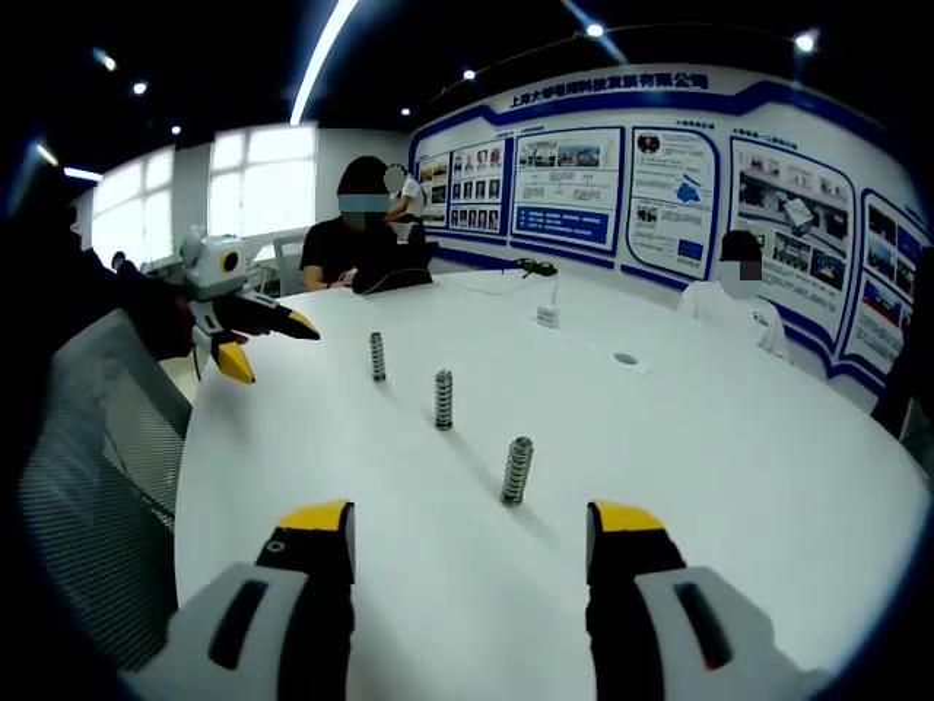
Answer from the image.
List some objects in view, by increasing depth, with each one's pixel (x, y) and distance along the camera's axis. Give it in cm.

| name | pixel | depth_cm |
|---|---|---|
| metal spring | [520, 456] | 18.5 |
| metal spring | [444, 378] | 26.0 |
| metal spring | [375, 341] | 33.2 |
| white power adapter | [547, 316] | 54.0 |
| black laptop | [404, 265] | 77.9 |
| gray mesh chair | [288, 249] | 112.9 |
| blue white wall poster | [673, 199] | 152.6 |
| blue white wall poster | [568, 181] | 216.1 |
| blue white wall poster | [477, 170] | 298.0 |
| blue white wall poster | [432, 173] | 369.0 |

